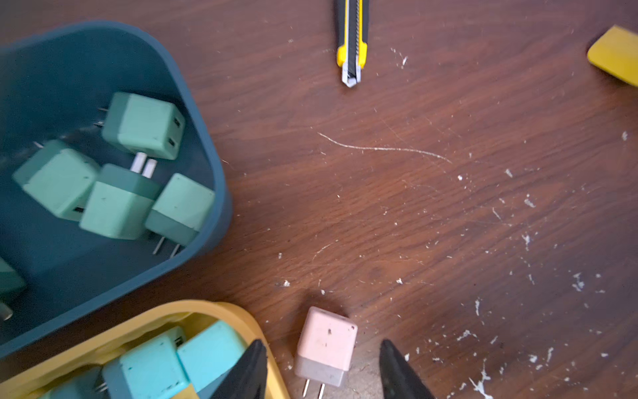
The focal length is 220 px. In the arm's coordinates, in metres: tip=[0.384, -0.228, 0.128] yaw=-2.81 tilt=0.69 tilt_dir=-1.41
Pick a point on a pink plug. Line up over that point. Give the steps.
Pink plug: at (329, 333)
Going straight down, the gripper lands at: (303, 304)
Gap right in the picture ≈ 0.019 m
Gap up in the picture ≈ -0.016 m
Picture right, in the arm's axes = (cos(yaw), sin(yaw)) = (cos(-2.81), sin(-2.81)) = (-0.946, -0.326)
Picture up, in the arm's axes = (-sin(yaw), cos(yaw)) = (0.326, -0.946)
Move = gap right × picture right + gap up × picture up = 0.019 × (-0.946, -0.326) + (-0.016) × (0.326, -0.946) = (-0.023, 0.009) m
Target = tip + move = (0.384, -0.228) + (-0.023, 0.009) = (0.361, -0.219) m
Length of the move = √((-0.023)² + 0.009²) = 0.025 m
Lined up already (within 0.02 m)? 0.025 ≥ 0.02, so no
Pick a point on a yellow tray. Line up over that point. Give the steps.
Yellow tray: at (167, 315)
Going straight down, the gripper lands at: (303, 304)
Gap right in the picture ≈ -0.081 m
Gap up in the picture ≈ 0.006 m (as if seen from straight overhead; perspective puts the point's pixel below the landing spot)
Picture right, in the arm's axes = (cos(yaw), sin(yaw)) = (cos(-2.81), sin(-2.81)) = (-0.946, -0.326)
Picture up, in the arm's axes = (-sin(yaw), cos(yaw)) = (0.326, -0.946)
Move = gap right × picture right + gap up × picture up = -0.081 × (-0.946, -0.326) + 0.006 × (0.326, -0.946) = (0.079, 0.021) m
Target = tip + move = (0.384, -0.228) + (0.079, 0.021) = (0.463, -0.207) m
Length of the move = √(0.079² + 0.021²) = 0.082 m
Lined up already (within 0.02 m)? 0.082 ≥ 0.02, so no
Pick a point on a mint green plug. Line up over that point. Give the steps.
Mint green plug: at (145, 122)
Going straight down, the gripper lands at: (303, 304)
Gap right in the picture ≈ -0.127 m
Gap up in the picture ≈ 0.134 m
Picture right, in the arm's axes = (cos(yaw), sin(yaw)) = (cos(-2.81), sin(-2.81)) = (-0.946, -0.326)
Picture up, in the arm's axes = (-sin(yaw), cos(yaw)) = (0.326, -0.946)
Move = gap right × picture right + gap up × picture up = -0.127 × (-0.946, -0.326) + 0.134 × (0.326, -0.946) = (0.164, -0.085) m
Target = tip + move = (0.384, -0.228) + (0.164, -0.085) = (0.548, -0.313) m
Length of the move = √(0.164² + (-0.085)²) = 0.185 m
Lined up already (within 0.02 m)? 0.185 ≥ 0.02, so no
